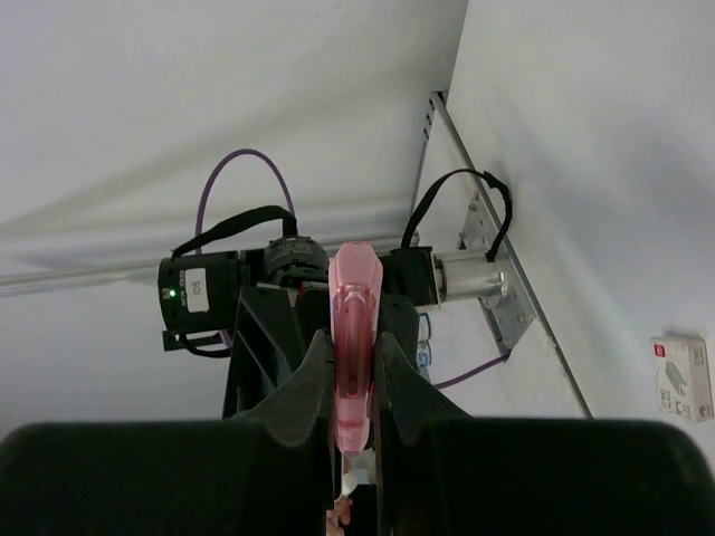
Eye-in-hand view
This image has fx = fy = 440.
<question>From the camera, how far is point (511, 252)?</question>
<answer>539 mm</answer>
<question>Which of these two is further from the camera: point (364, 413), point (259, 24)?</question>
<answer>point (259, 24)</answer>
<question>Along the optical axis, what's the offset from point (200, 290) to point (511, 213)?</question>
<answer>231 mm</answer>
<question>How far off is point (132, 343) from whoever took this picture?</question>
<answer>1115 mm</answer>
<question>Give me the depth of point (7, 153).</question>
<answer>705 mm</answer>
